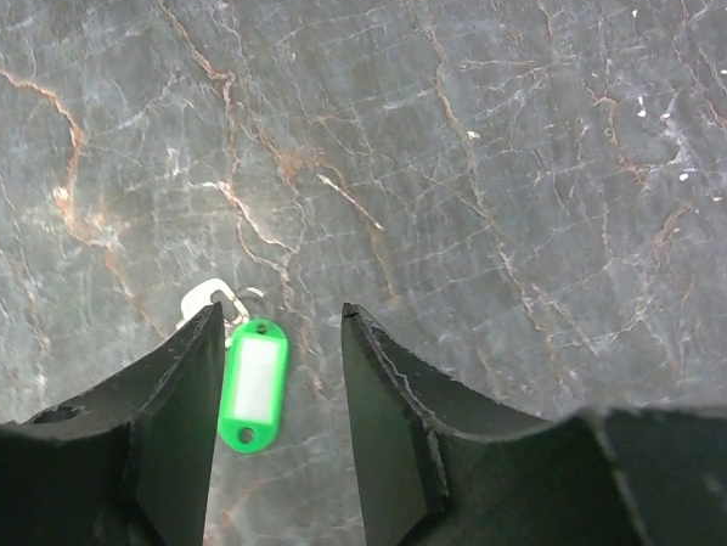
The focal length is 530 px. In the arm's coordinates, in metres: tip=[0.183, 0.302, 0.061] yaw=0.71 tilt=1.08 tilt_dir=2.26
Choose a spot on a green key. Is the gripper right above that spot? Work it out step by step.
Green key: pixel (259, 348)
Where the gripper would land: (278, 326)
Offset right in the picture ≈ -0.006 m
Offset up in the picture ≈ -0.009 m
Picture right, in the arm's axes = (cos(yaw), sin(yaw)) = (cos(0.71), sin(0.71)) = (0.758, 0.652)
Picture up, in the arm's axes = (-sin(yaw), cos(yaw)) = (-0.652, 0.758)
Move = offset right · picture right + offset up · picture up = -0.006 · (0.758, 0.652) + (-0.009) · (-0.652, 0.758) = (0.001, -0.011) m
Goal = tip + move = (0.183, 0.302) + (0.001, -0.011) = (0.184, 0.291) m
Length of the move = √(0.001² + (-0.011)²) = 0.011 m
Lined up (within 0.02 m)? 0.011 < 0.02, so yes
